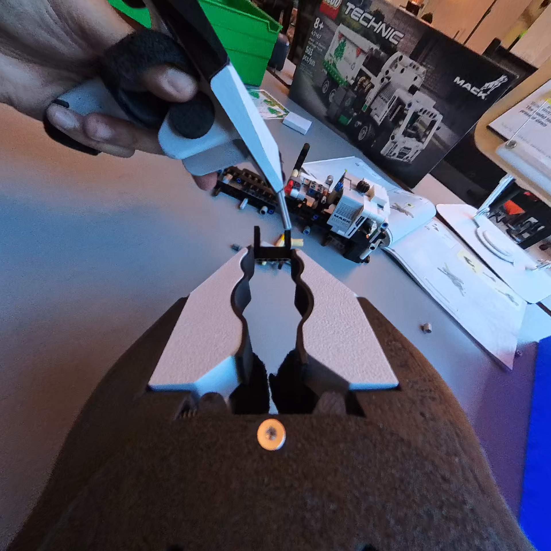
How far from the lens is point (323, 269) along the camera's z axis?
4.40 inches

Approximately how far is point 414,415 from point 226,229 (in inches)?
8.63

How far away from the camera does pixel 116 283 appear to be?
17.3 centimetres

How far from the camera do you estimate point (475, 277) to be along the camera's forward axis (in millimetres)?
351

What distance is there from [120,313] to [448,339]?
320 millimetres

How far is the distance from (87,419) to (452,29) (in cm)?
723.8

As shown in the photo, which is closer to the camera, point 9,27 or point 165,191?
point 9,27

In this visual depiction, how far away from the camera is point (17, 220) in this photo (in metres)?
0.175

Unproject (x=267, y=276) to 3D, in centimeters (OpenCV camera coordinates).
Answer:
(-0.7, 0.1, 22.5)

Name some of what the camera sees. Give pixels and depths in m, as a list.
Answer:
- half-built truck (342, 208): 0.238 m
- tan pin (295, 242): 0.154 m
- black U-shaped bracket (270, 249): 0.149 m
- grey axle (285, 216): 0.155 m

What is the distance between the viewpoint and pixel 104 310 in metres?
0.160

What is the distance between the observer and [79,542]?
37 mm

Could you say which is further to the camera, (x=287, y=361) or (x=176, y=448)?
(x=287, y=361)

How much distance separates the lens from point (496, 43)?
86.3 centimetres

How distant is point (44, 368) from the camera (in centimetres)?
13.3

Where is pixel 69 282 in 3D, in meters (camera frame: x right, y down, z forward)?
(-0.145, 0.005, 0.163)

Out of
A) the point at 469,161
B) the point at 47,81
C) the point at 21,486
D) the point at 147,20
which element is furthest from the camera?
the point at 469,161

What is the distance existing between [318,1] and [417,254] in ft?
1.614
